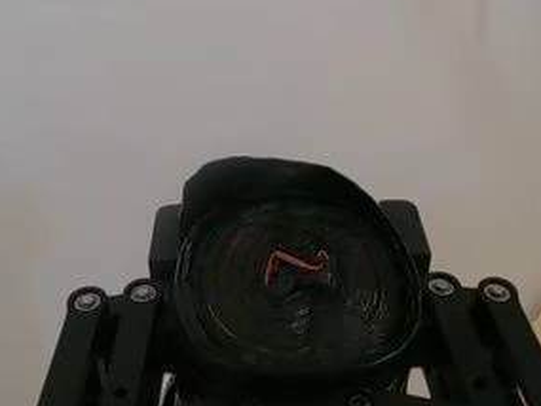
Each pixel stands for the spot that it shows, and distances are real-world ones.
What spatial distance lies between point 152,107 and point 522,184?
1.230ft

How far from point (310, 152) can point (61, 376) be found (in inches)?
9.32

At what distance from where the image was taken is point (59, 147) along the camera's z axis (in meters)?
0.246

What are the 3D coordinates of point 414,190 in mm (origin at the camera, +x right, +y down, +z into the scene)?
(85, -8, 442)

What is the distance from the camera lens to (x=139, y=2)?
26.3cm

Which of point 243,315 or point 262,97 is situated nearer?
point 243,315

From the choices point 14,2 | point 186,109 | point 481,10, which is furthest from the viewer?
point 481,10

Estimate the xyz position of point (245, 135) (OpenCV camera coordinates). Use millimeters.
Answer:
(-11, -29, 321)

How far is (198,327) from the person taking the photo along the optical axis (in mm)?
139

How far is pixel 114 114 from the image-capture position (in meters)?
0.263

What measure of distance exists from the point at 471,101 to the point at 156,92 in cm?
27.8

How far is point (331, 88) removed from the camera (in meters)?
0.366

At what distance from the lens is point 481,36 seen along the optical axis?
0.499 m

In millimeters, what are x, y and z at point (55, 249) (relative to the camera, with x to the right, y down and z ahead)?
(-72, 15, 251)

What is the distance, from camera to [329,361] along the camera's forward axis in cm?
13.5

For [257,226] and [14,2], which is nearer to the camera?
[257,226]

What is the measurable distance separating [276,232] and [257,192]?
0.035 ft

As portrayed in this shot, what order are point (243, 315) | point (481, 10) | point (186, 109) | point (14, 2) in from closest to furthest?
1. point (243, 315)
2. point (14, 2)
3. point (186, 109)
4. point (481, 10)

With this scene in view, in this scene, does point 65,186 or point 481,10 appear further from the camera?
point 481,10

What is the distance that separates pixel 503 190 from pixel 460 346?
42.1 centimetres

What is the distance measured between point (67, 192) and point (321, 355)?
142 millimetres

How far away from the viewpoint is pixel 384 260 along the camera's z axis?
0.493ft

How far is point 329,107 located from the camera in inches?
14.43
